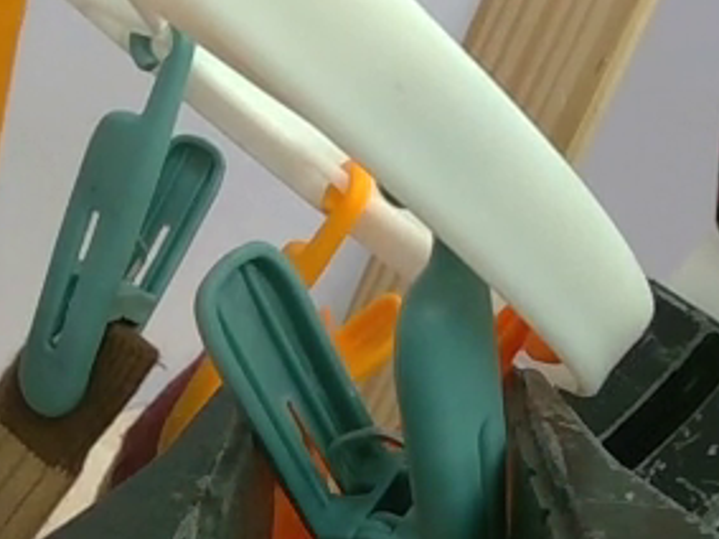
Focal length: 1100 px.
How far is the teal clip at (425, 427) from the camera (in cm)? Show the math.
Real size ≈ 2.6 cm
Edges: (293, 502), (499, 386)
Apparent size = √((499 - 293)² + (502 - 386)²) = 236 px
Depth = focal length × real size / apparent size = 1100 × 2.6 / 236 = 12.1 cm
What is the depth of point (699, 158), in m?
0.844
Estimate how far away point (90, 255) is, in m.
0.153
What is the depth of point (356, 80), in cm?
8.2
